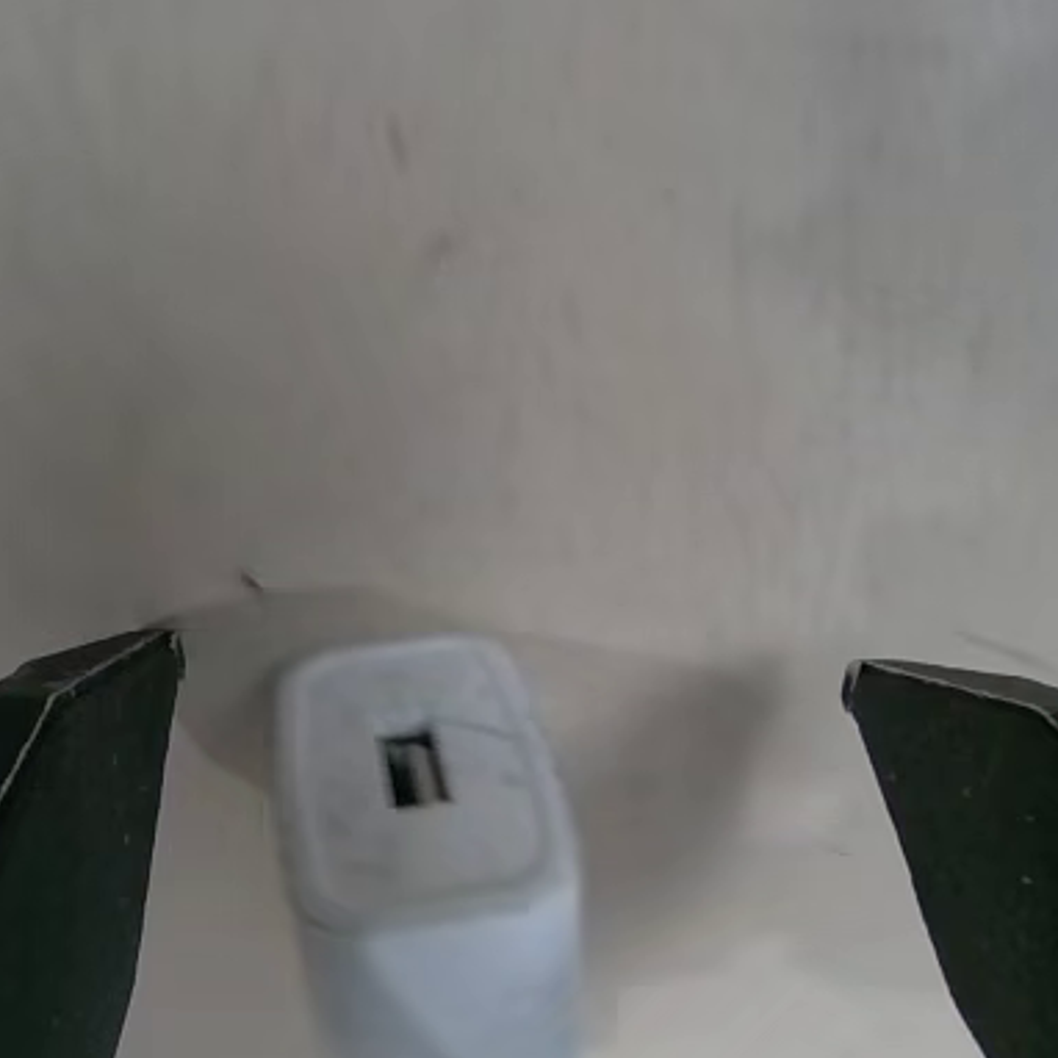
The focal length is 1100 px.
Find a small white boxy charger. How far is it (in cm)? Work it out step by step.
Position in the image: (425, 815)
Opposite edges: (302, 945), (576, 907)
Size in the image = sqrt((576 - 302)**2 + (945 - 907)**2) = 277 px
Actual size ~ 2.2 cm
Depth = focal length * actual size / size in the image = 1100 * 2.2 / 277 = 8.7 cm
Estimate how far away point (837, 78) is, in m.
0.086
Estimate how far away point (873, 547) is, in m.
0.110
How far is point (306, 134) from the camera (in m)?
0.082
